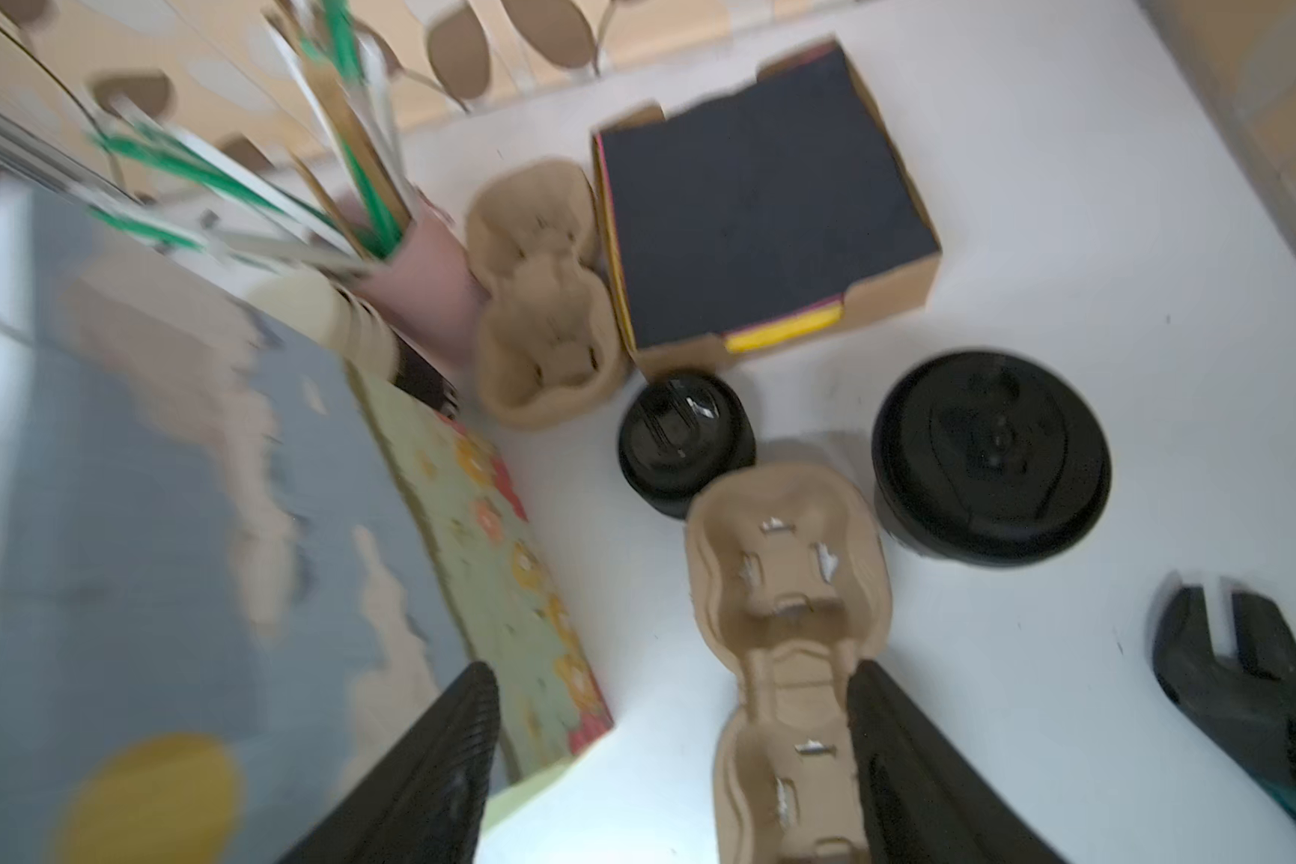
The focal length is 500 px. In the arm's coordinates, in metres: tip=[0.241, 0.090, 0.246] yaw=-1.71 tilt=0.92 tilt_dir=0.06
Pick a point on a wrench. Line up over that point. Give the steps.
Wrench: at (1258, 680)
Where the gripper would land: (756, 674)
Offset right in the image ≈ 0.232 m
Offset up in the image ≈ 0.000 m
Image right, in the arm's axes = (cos(yaw), sin(yaw)) = (cos(-1.71), sin(-1.71)) = (-0.139, -0.990)
Image up, in the arm's axes = (-sin(yaw), cos(yaw)) = (0.990, -0.139)
Move = offset right * image right + offset up * image up = 0.232 * (-0.139, -0.990) + 0.000 * (0.990, -0.139) = (-0.032, -0.230) m
Target = tip + move = (0.241, 0.090) + (-0.032, -0.230) = (0.209, -0.140) m
Distance to move = sqrt((-0.032)^2 + (-0.230)^2) = 0.232 m
Lined up already (within 0.02 m)? 0.232 >= 0.02, so no
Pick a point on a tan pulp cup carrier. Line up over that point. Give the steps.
Tan pulp cup carrier: at (792, 587)
Where the gripper would land: (756, 674)
Offset right in the image ≈ 0.022 m
Offset up in the image ≈ 0.044 m
Image right, in the arm's axes = (cos(yaw), sin(yaw)) = (cos(-1.71), sin(-1.71)) = (-0.139, -0.990)
Image up, in the arm's axes = (-sin(yaw), cos(yaw)) = (0.990, -0.139)
Move = offset right * image right + offset up * image up = 0.022 * (-0.139, -0.990) + 0.044 * (0.990, -0.139) = (0.041, -0.028) m
Target = tip + move = (0.241, 0.090) + (0.041, -0.028) = (0.282, 0.062) m
Distance to move = sqrt(0.041^2 + (-0.028)^2) = 0.050 m
Lined up already (within 0.02 m)? 0.050 >= 0.02, so no
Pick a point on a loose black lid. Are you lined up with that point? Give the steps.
Loose black lid: at (684, 441)
Where the gripper would land: (756, 674)
Offset right in the image ≈ -0.035 m
Offset up in the image ≈ 0.122 m
Image right, in the arm's axes = (cos(yaw), sin(yaw)) = (cos(-1.71), sin(-1.71)) = (-0.139, -0.990)
Image up, in the arm's axes = (-sin(yaw), cos(yaw)) = (0.990, -0.139)
Move = offset right * image right + offset up * image up = -0.035 * (-0.139, -0.990) + 0.122 * (0.990, -0.139) = (0.126, 0.018) m
Target = tip + move = (0.241, 0.090) + (0.126, 0.018) = (0.367, 0.108) m
Distance to move = sqrt(0.126^2 + 0.018^2) = 0.127 m
Lined up (within 0.02 m)? 0.127 >= 0.02, so no
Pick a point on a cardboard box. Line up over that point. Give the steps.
Cardboard box: at (760, 198)
Where the gripper would land: (756, 674)
Offset right in the image ≈ 0.024 m
Offset up in the image ≈ 0.288 m
Image right, in the arm's axes = (cos(yaw), sin(yaw)) = (cos(-1.71), sin(-1.71)) = (-0.139, -0.990)
Image up, in the arm's axes = (-sin(yaw), cos(yaw)) = (0.990, -0.139)
Move = offset right * image right + offset up * image up = 0.024 * (-0.139, -0.990) + 0.288 * (0.990, -0.139) = (0.282, -0.064) m
Target = tip + move = (0.241, 0.090) + (0.282, -0.064) = (0.523, 0.026) m
Distance to move = sqrt(0.282^2 + (-0.064)^2) = 0.289 m
Lined up already (within 0.02 m)? 0.289 >= 0.02, so no
